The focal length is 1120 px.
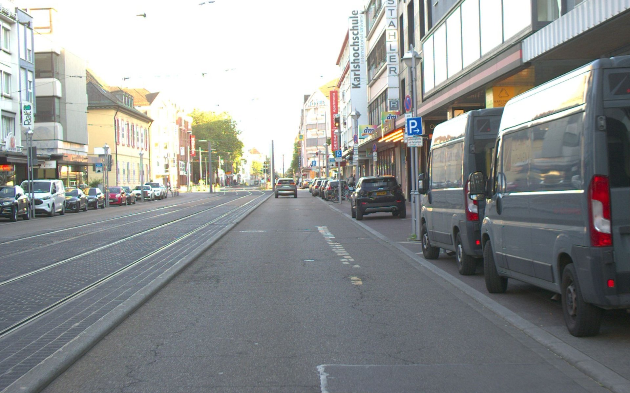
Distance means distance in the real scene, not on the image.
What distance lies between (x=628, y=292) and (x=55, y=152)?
6252 cm

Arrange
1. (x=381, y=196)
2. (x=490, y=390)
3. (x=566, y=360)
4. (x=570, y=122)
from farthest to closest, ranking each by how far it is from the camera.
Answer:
(x=381, y=196)
(x=570, y=122)
(x=566, y=360)
(x=490, y=390)

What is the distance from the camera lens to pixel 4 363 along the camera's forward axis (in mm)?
8949

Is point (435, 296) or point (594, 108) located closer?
point (594, 108)

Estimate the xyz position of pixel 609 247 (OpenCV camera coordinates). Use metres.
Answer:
(2.48, 0.46, 9.39)

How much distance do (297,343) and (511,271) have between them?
13.5 feet

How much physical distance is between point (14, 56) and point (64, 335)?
60.3 meters

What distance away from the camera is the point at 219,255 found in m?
21.5

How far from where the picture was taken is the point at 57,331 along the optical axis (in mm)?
10658

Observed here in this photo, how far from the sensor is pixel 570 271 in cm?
1071

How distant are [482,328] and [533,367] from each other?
234 centimetres

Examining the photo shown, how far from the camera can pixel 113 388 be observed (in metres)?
8.17

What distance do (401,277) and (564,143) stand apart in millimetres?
6553

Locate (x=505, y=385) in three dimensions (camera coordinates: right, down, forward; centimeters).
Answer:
(142, 141, 827)

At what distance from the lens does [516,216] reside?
13.0 meters

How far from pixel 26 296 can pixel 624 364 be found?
313 inches

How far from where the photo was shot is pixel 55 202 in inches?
2294

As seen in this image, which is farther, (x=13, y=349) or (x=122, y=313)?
(x=122, y=313)

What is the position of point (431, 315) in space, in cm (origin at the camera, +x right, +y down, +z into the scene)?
(132, 136, 1245)

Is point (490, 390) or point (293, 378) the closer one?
point (490, 390)

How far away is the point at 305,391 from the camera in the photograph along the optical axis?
8.11 metres

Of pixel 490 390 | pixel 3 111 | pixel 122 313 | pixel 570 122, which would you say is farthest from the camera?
pixel 3 111

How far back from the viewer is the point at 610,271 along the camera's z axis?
363 inches
